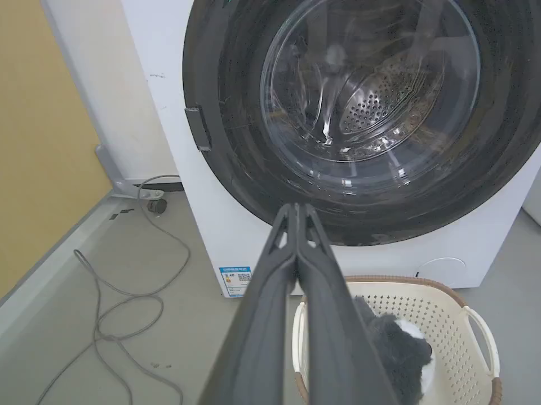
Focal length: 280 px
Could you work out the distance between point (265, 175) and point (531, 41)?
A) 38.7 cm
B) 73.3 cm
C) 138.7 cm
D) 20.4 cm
A) 38.7 cm
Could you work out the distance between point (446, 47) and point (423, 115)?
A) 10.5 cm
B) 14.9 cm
A) 10.5 cm
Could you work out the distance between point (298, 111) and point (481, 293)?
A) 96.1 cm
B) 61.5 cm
B) 61.5 cm
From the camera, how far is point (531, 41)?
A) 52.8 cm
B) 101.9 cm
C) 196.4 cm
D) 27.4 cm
D) 27.4 cm
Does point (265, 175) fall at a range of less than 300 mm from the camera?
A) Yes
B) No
B) No
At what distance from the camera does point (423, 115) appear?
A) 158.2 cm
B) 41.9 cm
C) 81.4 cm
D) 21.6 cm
B) 41.9 cm
